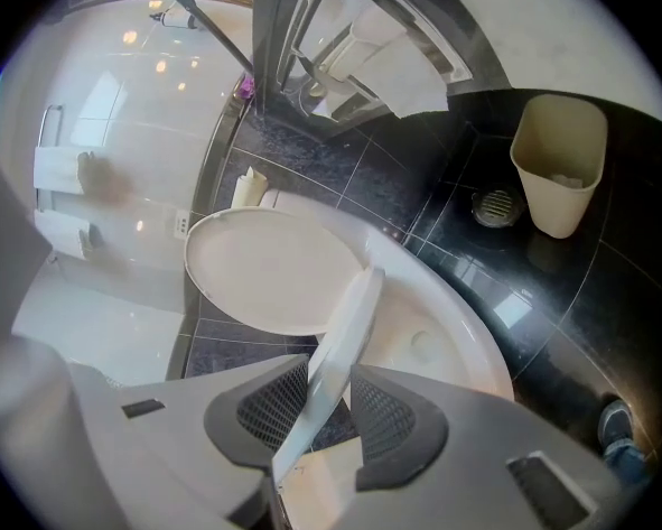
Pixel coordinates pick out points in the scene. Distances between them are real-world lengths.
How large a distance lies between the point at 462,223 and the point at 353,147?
510mm

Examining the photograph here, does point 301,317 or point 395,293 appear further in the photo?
point 301,317

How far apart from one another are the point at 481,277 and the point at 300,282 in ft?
2.004

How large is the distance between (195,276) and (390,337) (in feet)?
1.874

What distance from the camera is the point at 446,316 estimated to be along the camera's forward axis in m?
0.244

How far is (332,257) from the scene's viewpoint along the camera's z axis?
0.407m

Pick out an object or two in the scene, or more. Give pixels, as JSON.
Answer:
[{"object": "beige bin", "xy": [560, 152]}]

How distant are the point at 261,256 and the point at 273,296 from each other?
0.117m

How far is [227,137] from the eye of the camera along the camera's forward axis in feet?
1.284

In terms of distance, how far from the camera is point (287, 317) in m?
0.469

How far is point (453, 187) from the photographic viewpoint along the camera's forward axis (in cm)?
63.2

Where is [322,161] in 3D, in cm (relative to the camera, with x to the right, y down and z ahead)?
(-2.9, -34.6, 52.4)

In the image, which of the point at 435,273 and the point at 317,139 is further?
the point at 317,139

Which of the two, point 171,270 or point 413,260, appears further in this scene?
point 171,270

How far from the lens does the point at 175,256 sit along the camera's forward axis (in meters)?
0.484

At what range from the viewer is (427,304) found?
28.0cm

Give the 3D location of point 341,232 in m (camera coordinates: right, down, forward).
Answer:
(0.025, -0.080, 0.414)

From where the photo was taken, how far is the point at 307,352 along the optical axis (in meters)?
0.761
